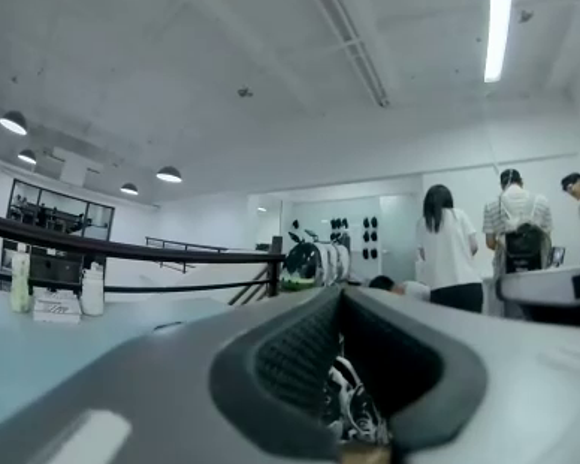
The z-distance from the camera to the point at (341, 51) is 92 in.
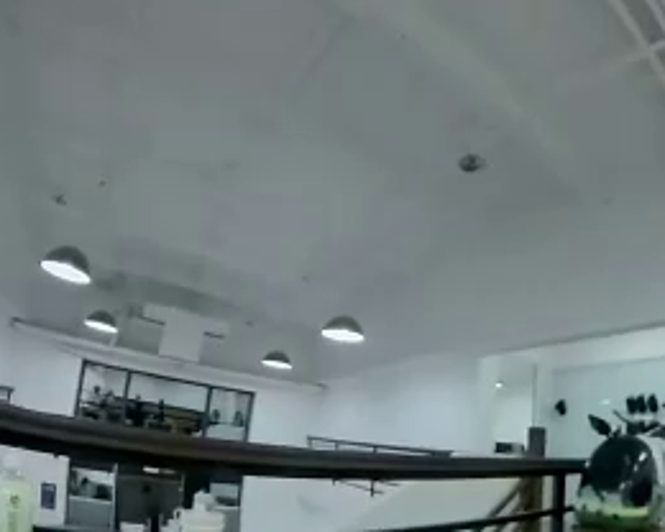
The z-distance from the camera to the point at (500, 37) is 96 in.
